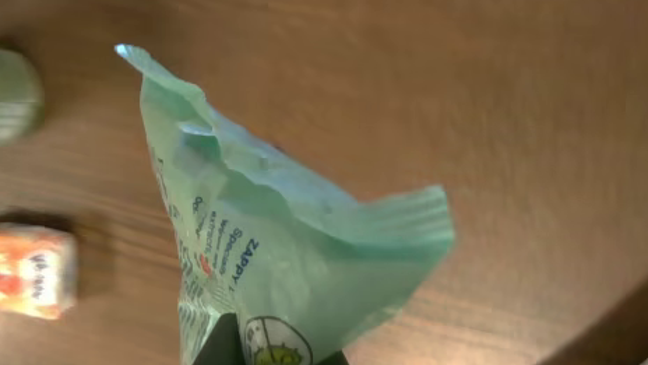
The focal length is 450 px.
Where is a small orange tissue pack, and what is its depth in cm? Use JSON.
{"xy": [18, 258], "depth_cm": 28.9}
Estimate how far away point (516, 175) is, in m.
0.265
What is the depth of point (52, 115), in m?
0.304
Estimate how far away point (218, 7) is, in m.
0.279
